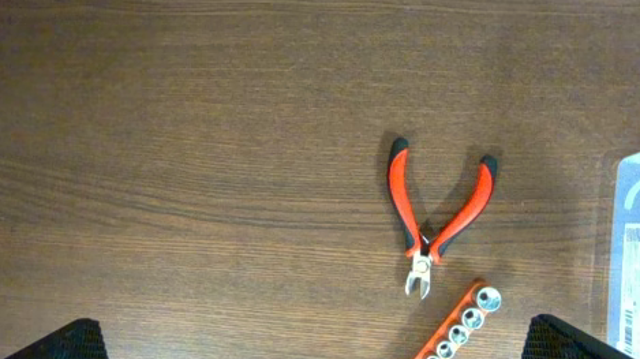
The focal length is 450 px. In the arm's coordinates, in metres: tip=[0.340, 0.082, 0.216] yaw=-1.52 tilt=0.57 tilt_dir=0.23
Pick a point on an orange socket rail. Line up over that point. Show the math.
Orange socket rail: pixel (482, 298)
Where the gripper would land: (351, 263)
Error right in the picture ≈ 0.089 m
Error up in the picture ≈ -0.022 m
Picture right, in the arm's axes = (cos(yaw), sin(yaw)) = (cos(-1.52), sin(-1.52)) = (0.051, -0.999)
Picture up, in the arm's axes = (-sin(yaw), cos(yaw)) = (0.999, 0.051)
Move = error right · picture right + error up · picture up = 0.089 · (0.051, -0.999) + (-0.022) · (0.999, 0.051) = (-0.017, -0.090) m
Goal = tip + move = (0.340, 0.082) + (-0.017, -0.090) = (0.323, -0.008) m
Length of the move = √((-0.017)² + (-0.090)²) = 0.092 m
Lined up to begin with (within 0.02 m)? 0.092 ≥ 0.02, so no
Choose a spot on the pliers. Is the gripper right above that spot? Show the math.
Pliers: pixel (423, 251)
Where the gripper would land: (351, 263)
Error right in the picture ≈ 0.051 m
Error up in the picture ≈ 0.009 m
Picture right, in the arm's axes = (cos(yaw), sin(yaw)) = (cos(-1.52), sin(-1.52)) = (0.051, -0.999)
Picture up, in the arm's axes = (-sin(yaw), cos(yaw)) = (0.999, 0.051)
Move = error right · picture right + error up · picture up = 0.051 · (0.051, -0.999) + 0.009 · (0.999, 0.051) = (0.012, -0.050) m
Goal = tip + move = (0.340, 0.082) + (0.012, -0.050) = (0.352, 0.032) m
Length of the move = √(0.012² + (-0.050)²) = 0.051 m
Lined up (within 0.02 m)? 0.051 ≥ 0.02, so no
